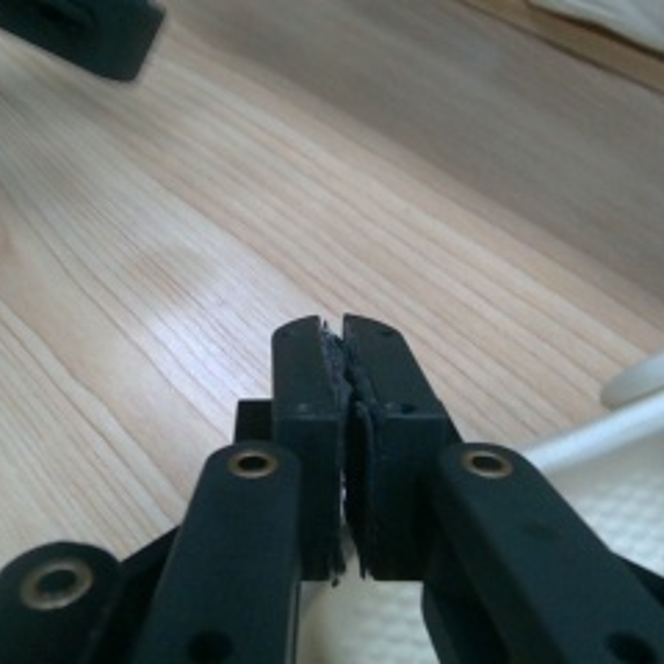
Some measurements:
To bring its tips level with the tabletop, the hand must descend 4.9cm.
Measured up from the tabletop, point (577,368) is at 0.0cm.
